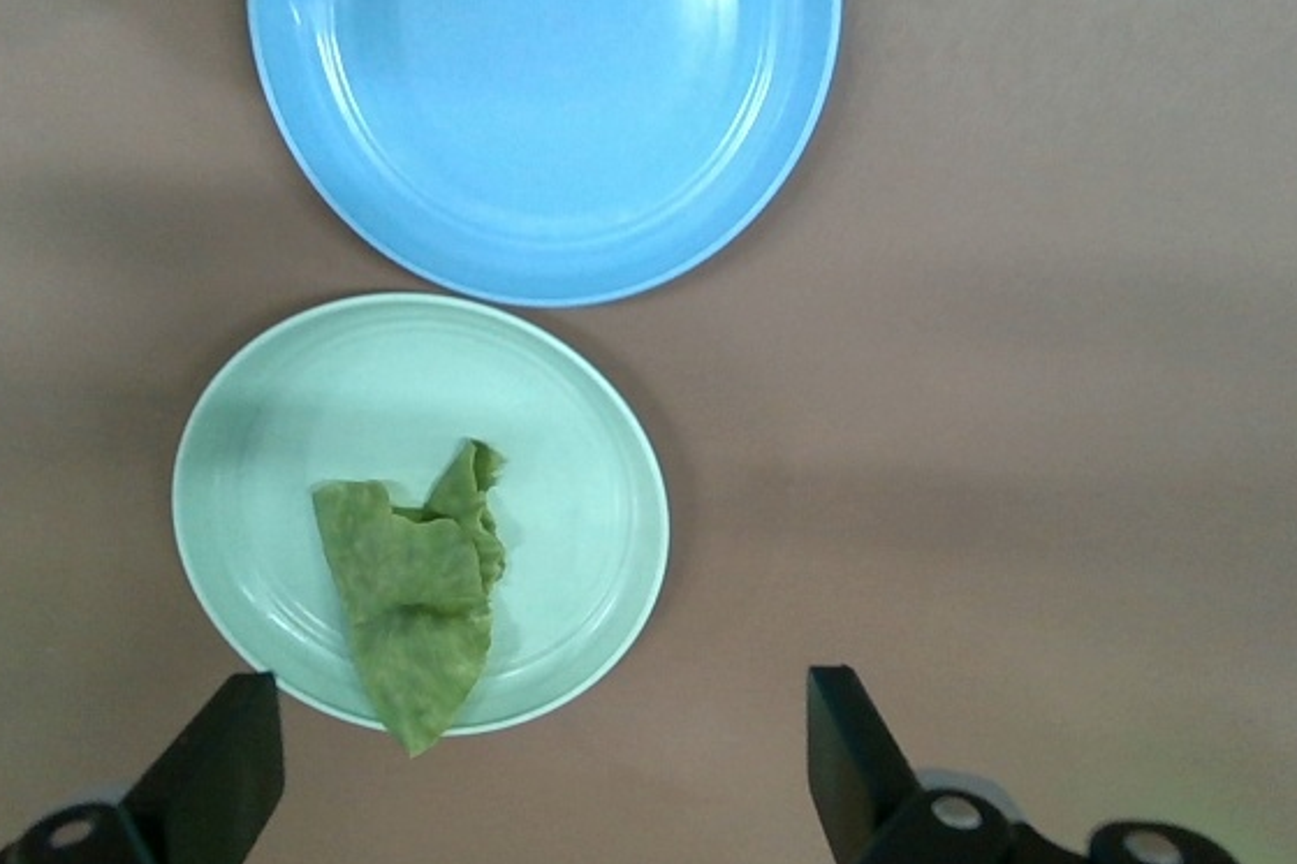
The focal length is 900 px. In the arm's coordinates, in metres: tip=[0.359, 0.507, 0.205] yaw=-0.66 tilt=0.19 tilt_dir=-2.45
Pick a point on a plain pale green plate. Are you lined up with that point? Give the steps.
Plain pale green plate: at (575, 492)
Where the gripper would land: (591, 370)
Gap right in the image ~ -0.009 m
Gap up in the image ~ -0.060 m
Image right, in the arm's axes = (cos(yaw), sin(yaw)) = (cos(-0.66), sin(-0.66)) = (0.790, -0.613)
Image up, in the arm's axes = (-sin(yaw), cos(yaw)) = (0.613, 0.790)
Move = gap right * image right + gap up * image up = -0.009 * (0.790, -0.613) + (-0.060) * (0.613, 0.790) = (-0.044, -0.042) m
New position = tip + move = (0.359, 0.507) + (-0.044, -0.042) = (0.315, 0.465) m
Length of the move = sqrt((-0.044)**2 + (-0.042)**2) = 0.061 m
Lined up (within 0.02 m)? 0.061 >= 0.02, so no
